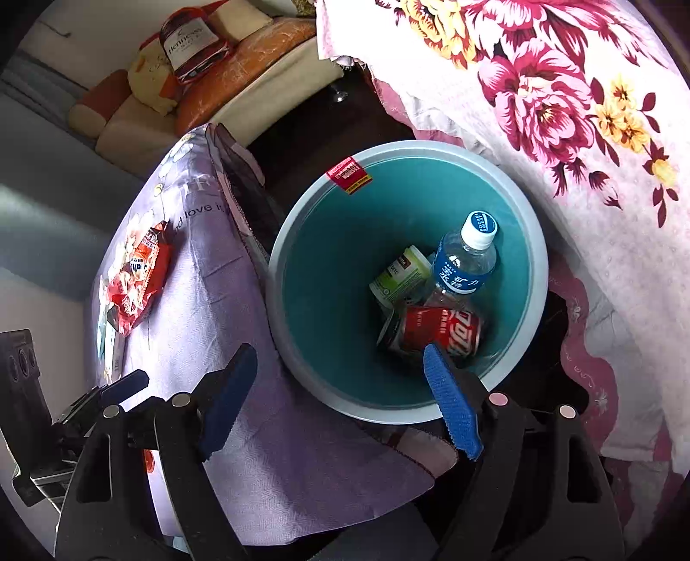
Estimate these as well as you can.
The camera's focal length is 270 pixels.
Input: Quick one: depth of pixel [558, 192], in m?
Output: 0.166 m
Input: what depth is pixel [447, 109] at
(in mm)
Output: 275 mm
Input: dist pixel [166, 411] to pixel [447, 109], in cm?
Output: 38.9 cm
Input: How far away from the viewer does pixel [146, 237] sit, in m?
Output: 0.216 m
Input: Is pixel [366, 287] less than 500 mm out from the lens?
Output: Yes
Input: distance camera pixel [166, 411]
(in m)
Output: 0.062 m
